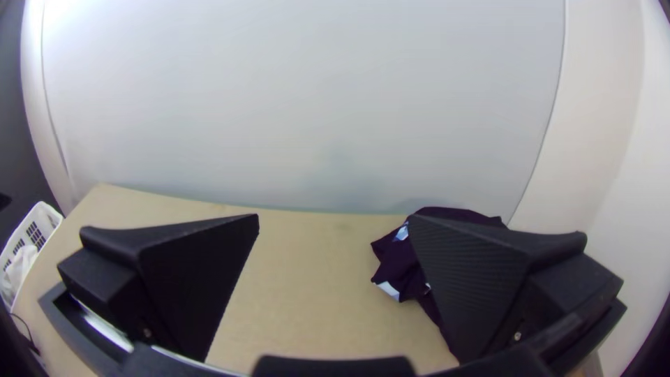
Estimate how far from the lens the surface at (x=507, y=48) is. In cm, please. Format: JSON
Answer: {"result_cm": 41.0}
what depth is the surface at (x=420, y=63) at
In cm, please. Format: JSON
Answer: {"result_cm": 44.0}
The surface at (x=248, y=77) is how far from the camera? In cm, please. Format: JSON
Answer: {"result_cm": 44.8}
